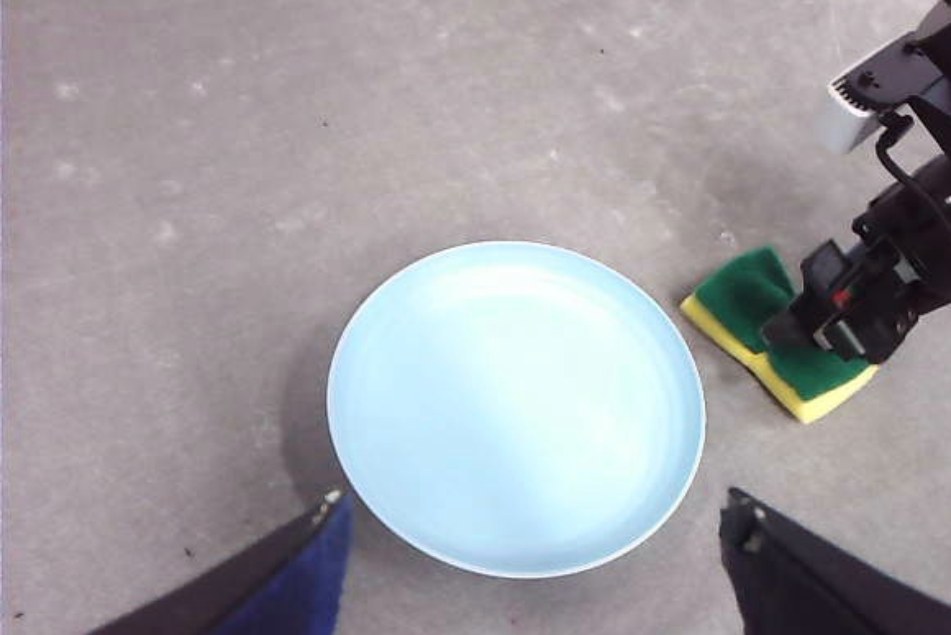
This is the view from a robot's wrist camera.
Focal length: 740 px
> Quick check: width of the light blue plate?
20.2 cm
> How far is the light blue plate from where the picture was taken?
41.7 cm
